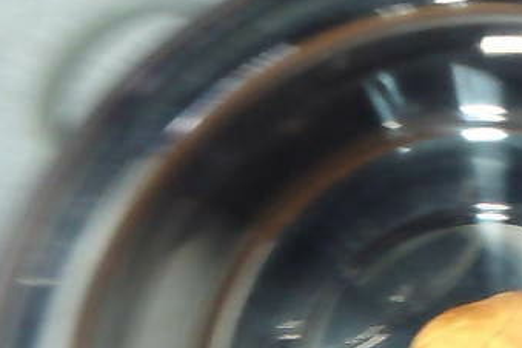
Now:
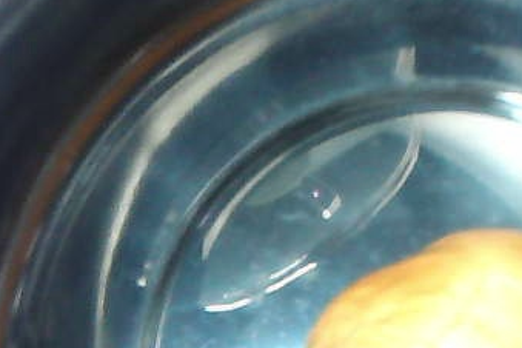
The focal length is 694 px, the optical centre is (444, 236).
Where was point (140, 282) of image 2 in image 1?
[294, 316]
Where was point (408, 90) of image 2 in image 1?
[477, 207]
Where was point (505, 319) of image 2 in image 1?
out of view
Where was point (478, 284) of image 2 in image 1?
[510, 315]
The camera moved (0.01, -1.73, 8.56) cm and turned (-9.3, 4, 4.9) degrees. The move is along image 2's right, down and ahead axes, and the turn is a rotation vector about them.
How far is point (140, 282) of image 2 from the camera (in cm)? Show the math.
Same point in image 1: (294, 316)
Lens distortion: small
With the camera's turn undone = (294, 316) rotated by (9.3, -4, -4.9) degrees = (246, 218)
Disparity in x = 246 - 140 = 106 px
Pixels from centre = 246 - 444 = -198 px
Depth = (focal length * move right - pixels from centre * move ahead) / disparity = (694 * 0.01 - (-198) * 8.56) / 106 = (6.94 - (-1694.88)) / 106 = 1701.82 / 106 = 16.1 cm
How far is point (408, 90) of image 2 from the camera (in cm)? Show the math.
Same point in image 1: (477, 207)
Lens distortion: small
With the camera's turn undone = (477, 207) rotated by (9.3, -4, -4.9) degrees = (421, 92)
Disparity in x = 421 - 408 = 13 px
Pixels from centre = 421 - 444 = -23 px
Depth = (focal length * move right - pixels from centre * move ahead) / disparity = (694 * 0.01 - (-23) * 8.56) / 13 = (6.94 - (-196.88)) / 13 = 203.82 / 13 = 15.7 cm
